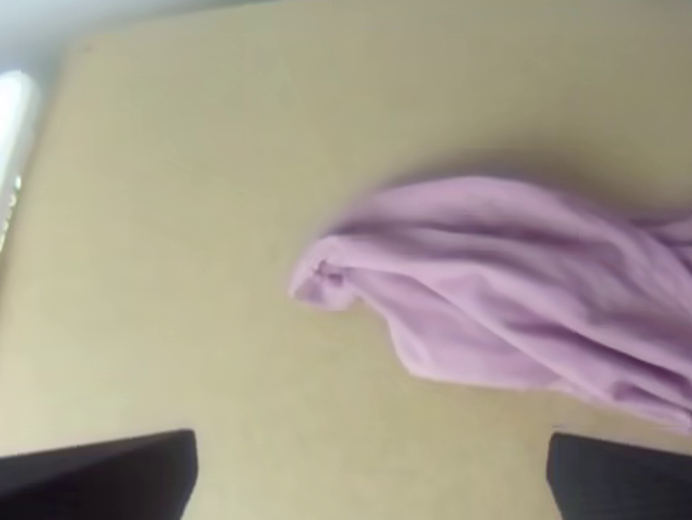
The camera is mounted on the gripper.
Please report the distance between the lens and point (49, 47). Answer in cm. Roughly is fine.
80
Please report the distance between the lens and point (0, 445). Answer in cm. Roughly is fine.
33
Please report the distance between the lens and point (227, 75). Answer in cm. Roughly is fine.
49
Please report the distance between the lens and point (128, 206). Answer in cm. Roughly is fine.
42
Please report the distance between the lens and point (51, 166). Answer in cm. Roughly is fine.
46
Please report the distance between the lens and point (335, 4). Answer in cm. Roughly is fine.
53
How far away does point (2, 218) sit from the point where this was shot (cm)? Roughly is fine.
42
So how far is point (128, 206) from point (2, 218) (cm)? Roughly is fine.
11
